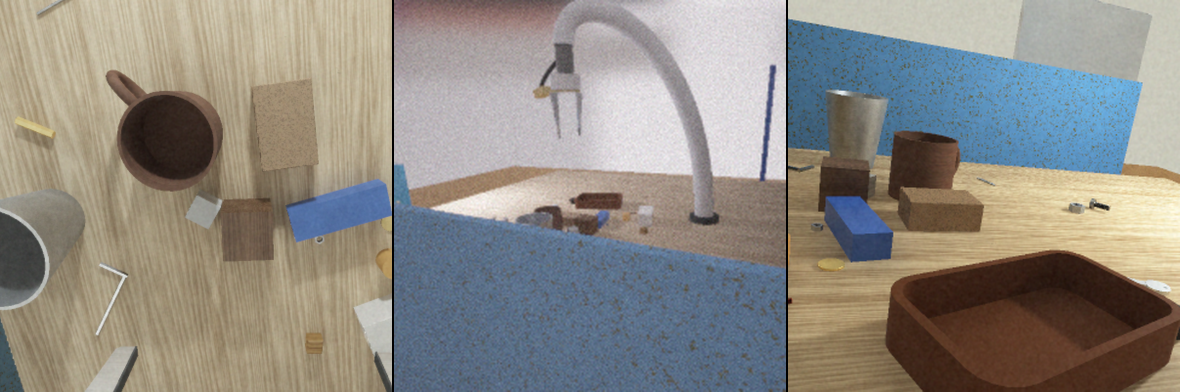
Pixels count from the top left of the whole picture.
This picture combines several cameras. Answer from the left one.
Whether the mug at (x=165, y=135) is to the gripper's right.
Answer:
no
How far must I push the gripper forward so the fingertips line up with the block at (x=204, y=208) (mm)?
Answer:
253 mm
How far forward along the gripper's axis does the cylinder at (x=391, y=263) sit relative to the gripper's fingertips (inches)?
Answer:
10.3 in
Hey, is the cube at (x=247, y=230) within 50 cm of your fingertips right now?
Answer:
yes
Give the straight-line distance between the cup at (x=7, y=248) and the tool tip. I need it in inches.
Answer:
13.4 in
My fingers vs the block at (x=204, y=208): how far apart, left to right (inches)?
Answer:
left: 2.2 in
